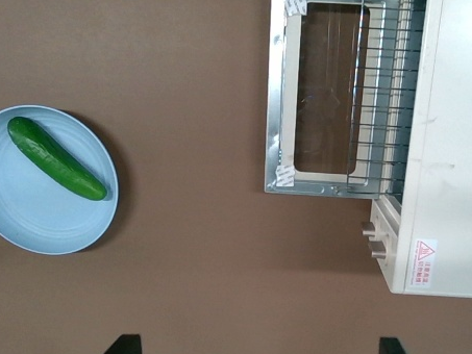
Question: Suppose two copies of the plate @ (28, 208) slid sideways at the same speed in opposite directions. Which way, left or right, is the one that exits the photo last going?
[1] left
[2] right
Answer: [2] right

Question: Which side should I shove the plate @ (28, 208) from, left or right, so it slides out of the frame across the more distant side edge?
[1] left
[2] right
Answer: [1] left

